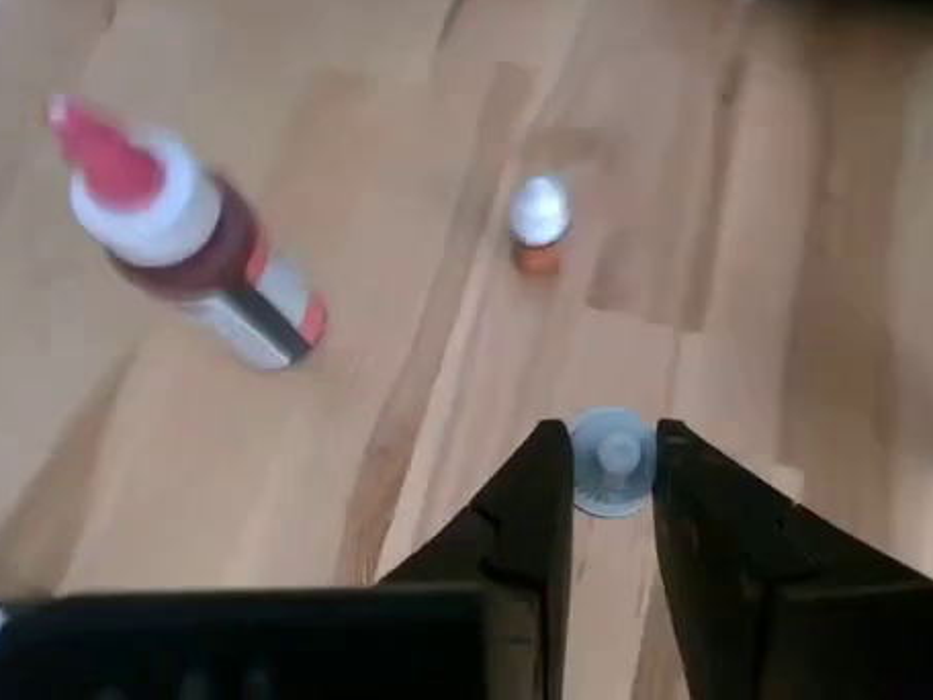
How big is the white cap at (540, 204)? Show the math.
Real size ≈ 2.3 cm
Edge pixels: (540, 177), (540, 244)
Apparent size = 244 - 177 = 67 px
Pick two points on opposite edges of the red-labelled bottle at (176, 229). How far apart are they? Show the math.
Real size ≈ 3.3 cm
Edge pixels: (132, 281), (221, 179)
Apparent size = √((221 - 132)² + (281 - 179)²) = 135 px
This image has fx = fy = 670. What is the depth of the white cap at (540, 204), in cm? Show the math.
Distance from the camera = focal length · real size / apparent size = 670 · 2.3 / 67 = 23.0 cm
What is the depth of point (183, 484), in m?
0.218
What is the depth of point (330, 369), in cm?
23.4
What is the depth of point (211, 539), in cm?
21.3
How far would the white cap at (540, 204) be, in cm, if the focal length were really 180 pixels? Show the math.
Distance from the camera = focal length · real size / apparent size = 180 · 2.3 / 67 = 6.2 cm
